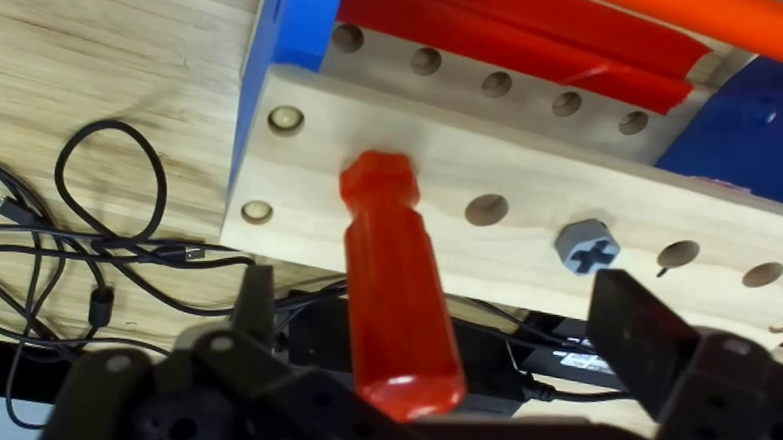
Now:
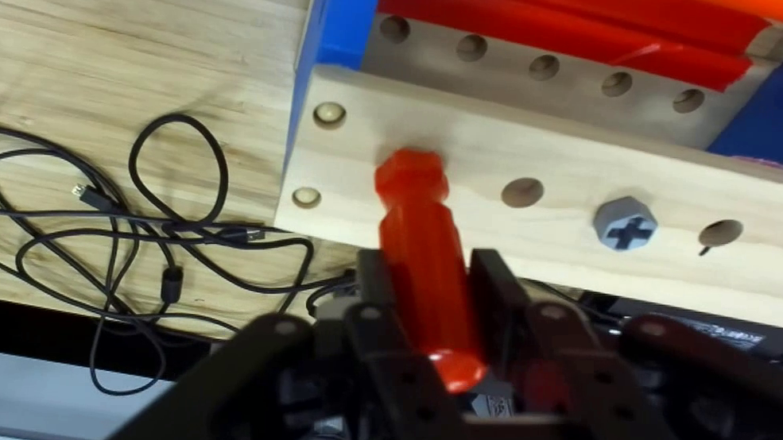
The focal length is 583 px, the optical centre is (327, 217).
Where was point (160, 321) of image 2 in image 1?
[87, 346]
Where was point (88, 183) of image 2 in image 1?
[8, 194]
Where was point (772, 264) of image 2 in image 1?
[723, 286]
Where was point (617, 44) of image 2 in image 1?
[568, 63]
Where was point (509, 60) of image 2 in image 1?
[462, 76]
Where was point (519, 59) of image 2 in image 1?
[472, 75]
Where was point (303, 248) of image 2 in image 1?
[245, 267]
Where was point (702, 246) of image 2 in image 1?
[660, 268]
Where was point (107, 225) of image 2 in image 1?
[29, 242]
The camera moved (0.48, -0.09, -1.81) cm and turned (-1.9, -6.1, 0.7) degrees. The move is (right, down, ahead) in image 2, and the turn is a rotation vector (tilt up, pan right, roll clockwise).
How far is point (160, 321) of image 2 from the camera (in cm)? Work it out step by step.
Match in image 1: (87, 346)
Lens distortion: small
With the camera's turn undone = (87, 346) rotated by (1.9, 6.1, -0.7) degrees = (159, 324)
Parallax in y = 324 - 321 = 3 px, too small to triangulate
Depth ~ 47.1 cm
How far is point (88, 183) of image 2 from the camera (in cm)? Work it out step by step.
Match in image 1: (8, 194)
Lens distortion: small
With the camera's turn undone = (8, 194) rotated by (1.9, 6.1, -0.7) degrees = (84, 180)
Parallax in x = 84 - 88 = -4 px, too small to triangulate
Depth ~ 37.2 cm
